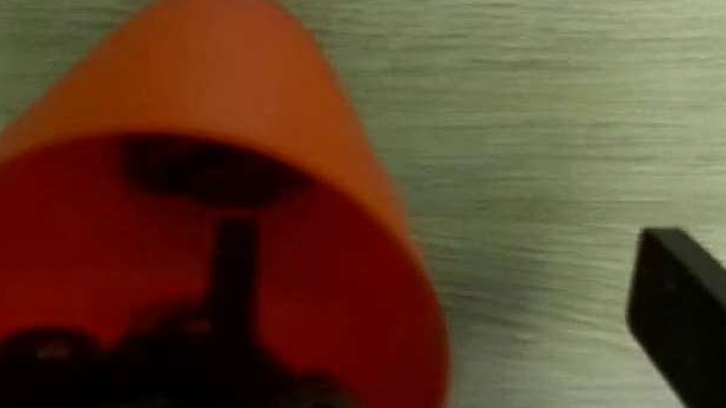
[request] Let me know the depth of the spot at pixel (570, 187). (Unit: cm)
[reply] Estimated at 26.5 cm.
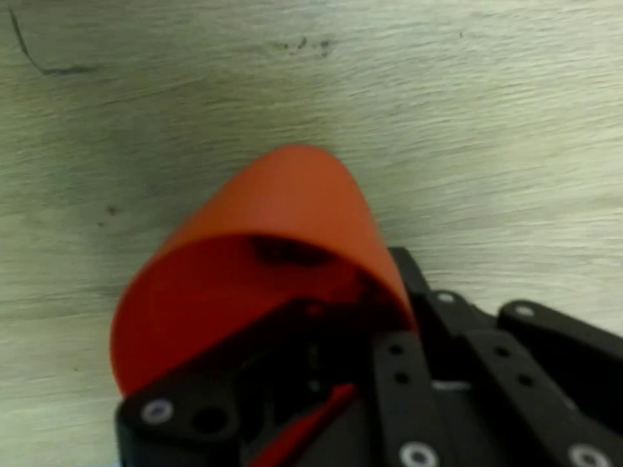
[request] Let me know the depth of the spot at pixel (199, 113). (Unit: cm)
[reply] Estimated at 22.5 cm.
